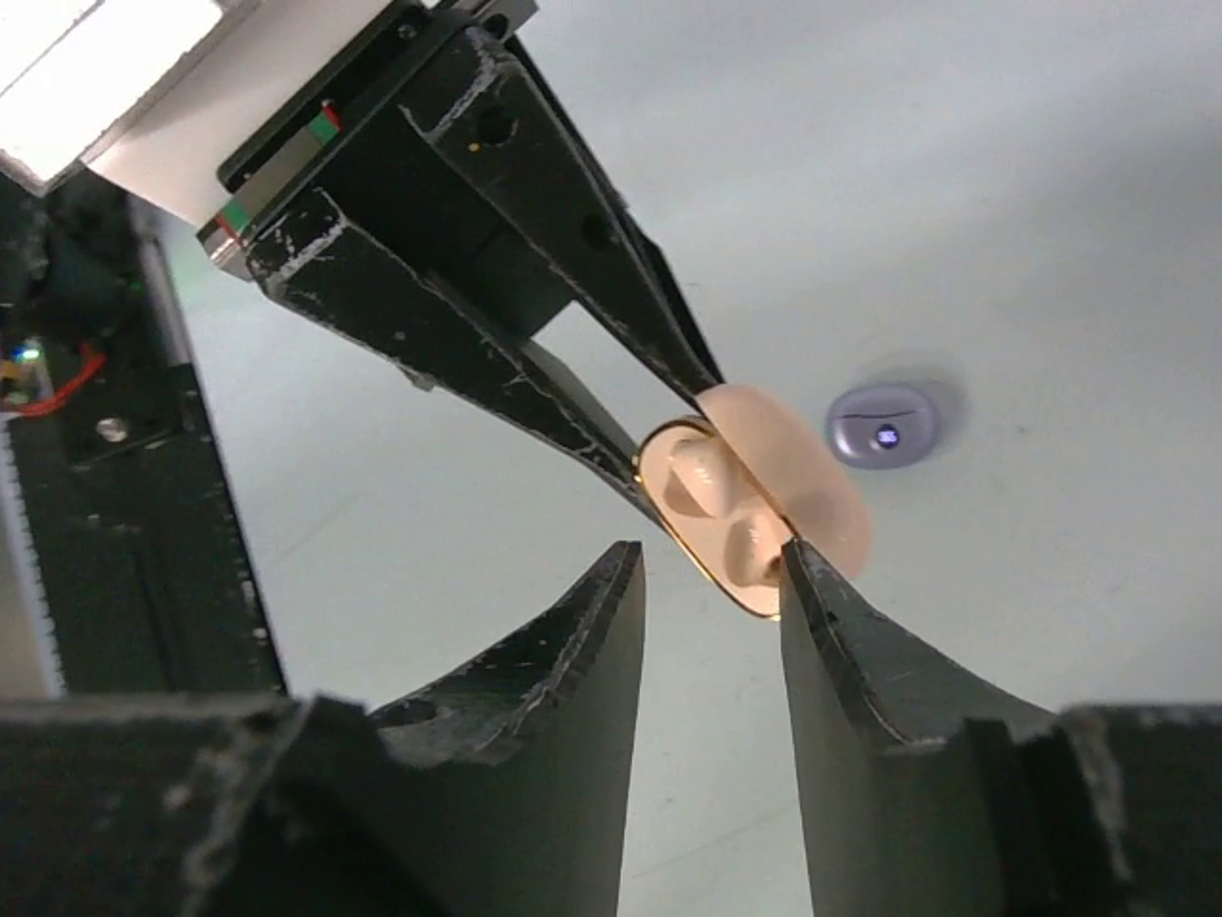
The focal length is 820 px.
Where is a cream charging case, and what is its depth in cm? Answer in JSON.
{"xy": [745, 482], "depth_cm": 18.2}
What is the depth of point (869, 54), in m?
0.53
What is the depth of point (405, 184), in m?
0.16
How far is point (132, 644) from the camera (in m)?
0.48
